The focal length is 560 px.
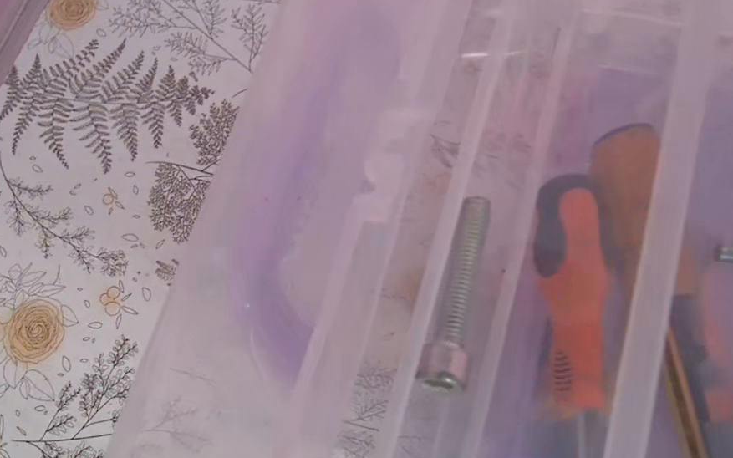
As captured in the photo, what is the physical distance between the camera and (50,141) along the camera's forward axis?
36.9cm

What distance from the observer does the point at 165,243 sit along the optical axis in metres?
0.341

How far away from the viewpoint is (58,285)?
0.325 metres

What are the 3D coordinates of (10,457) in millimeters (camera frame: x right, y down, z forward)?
(-208, 123, 280)

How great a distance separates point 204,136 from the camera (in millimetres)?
373

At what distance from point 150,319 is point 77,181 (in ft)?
0.362

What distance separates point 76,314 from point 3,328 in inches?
1.91

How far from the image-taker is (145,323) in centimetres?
31.8

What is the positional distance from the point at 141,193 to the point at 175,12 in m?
0.139

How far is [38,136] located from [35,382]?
0.546 ft

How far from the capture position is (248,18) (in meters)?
0.416

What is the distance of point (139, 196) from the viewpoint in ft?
1.161

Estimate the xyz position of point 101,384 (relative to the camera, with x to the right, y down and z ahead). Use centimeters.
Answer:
(-15.8, 8.6, 30.1)

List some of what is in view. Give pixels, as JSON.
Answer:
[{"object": "purple handle", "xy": [252, 312]}]

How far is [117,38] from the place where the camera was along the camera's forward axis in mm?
406
